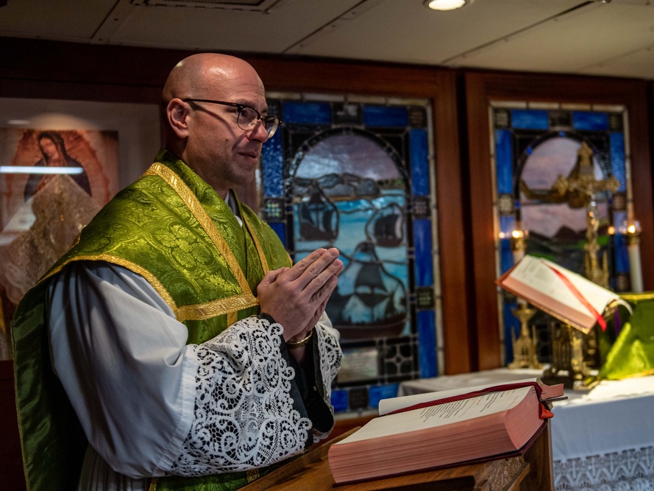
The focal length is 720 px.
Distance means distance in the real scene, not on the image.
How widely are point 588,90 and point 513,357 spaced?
178cm

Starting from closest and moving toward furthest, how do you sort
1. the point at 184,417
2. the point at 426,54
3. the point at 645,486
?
1. the point at 184,417
2. the point at 645,486
3. the point at 426,54

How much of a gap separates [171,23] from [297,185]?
106 cm

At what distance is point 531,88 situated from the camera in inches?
174

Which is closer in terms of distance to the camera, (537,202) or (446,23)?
(446,23)

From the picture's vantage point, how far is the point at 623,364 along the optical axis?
3.56 metres

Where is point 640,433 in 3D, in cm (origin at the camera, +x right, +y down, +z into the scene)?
(135, 81, 310)

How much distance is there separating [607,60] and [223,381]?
358 centimetres

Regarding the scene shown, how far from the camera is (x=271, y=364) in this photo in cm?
159

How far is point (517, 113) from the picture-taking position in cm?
440

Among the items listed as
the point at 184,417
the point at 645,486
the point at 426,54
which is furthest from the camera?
the point at 426,54

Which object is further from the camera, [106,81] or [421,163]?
[421,163]

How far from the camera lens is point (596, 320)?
3285mm

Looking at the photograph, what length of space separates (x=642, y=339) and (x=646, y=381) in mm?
303

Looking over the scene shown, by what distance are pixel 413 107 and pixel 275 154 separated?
89 cm

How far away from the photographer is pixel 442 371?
4.15m

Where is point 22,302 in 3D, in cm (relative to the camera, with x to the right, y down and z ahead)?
(-69, 13, 163)

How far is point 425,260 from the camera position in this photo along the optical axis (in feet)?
13.5

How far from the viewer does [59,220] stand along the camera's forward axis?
337 centimetres

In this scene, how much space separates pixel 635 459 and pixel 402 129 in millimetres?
2070

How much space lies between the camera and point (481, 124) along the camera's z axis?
168 inches

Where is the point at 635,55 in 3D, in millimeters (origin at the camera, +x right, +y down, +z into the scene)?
(1776, -1091, 4149)

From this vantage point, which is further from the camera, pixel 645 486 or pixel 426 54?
pixel 426 54
